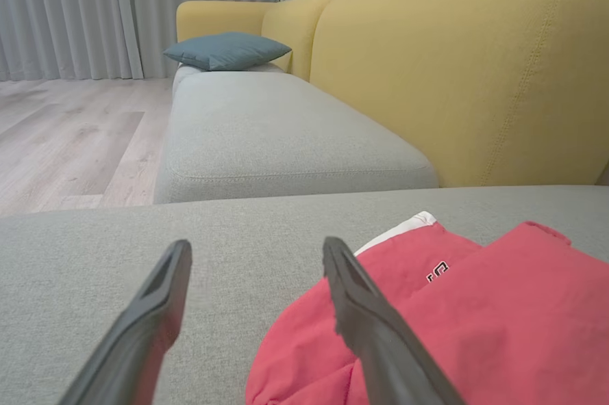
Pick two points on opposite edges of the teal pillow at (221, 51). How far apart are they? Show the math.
True size ~ 64.4 cm
Edge pixels: (164, 51), (288, 51)
Apparent size = 288 - 164 = 124 px
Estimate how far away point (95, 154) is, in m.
1.575
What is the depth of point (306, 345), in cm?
20.3
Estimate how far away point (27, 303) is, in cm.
26.9
